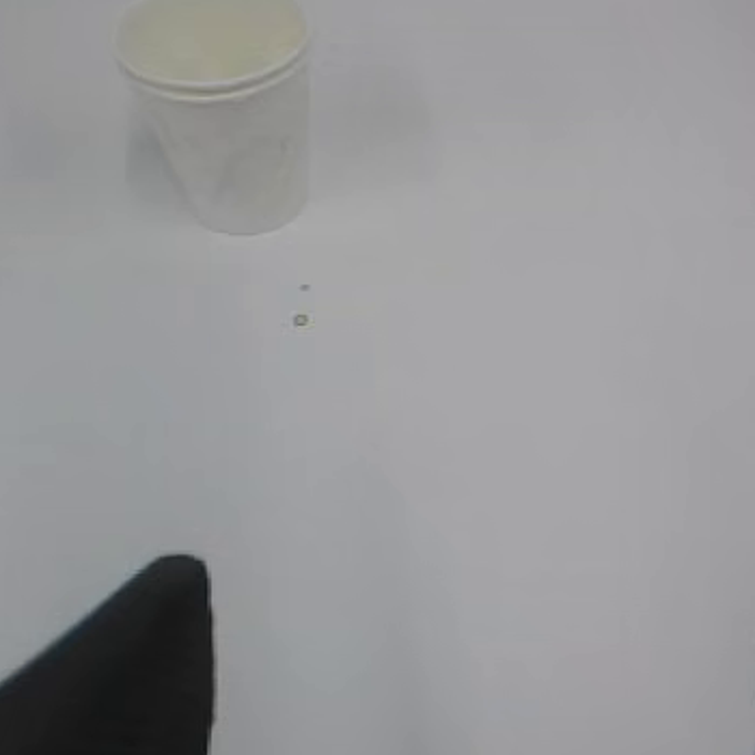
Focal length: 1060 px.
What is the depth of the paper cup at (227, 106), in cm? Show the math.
Physical size ≈ 6.7 cm
Edge pixels: (136, 106), (309, 106)
Size in pixels = 309 − 136 = 173 px
Depth = focal length × physical size ÷ size in pixels = 1060 × 6.7 ÷ 173 = 41.1 cm
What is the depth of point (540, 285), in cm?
45.4
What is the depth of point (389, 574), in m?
0.38
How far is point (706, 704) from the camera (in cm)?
34.8
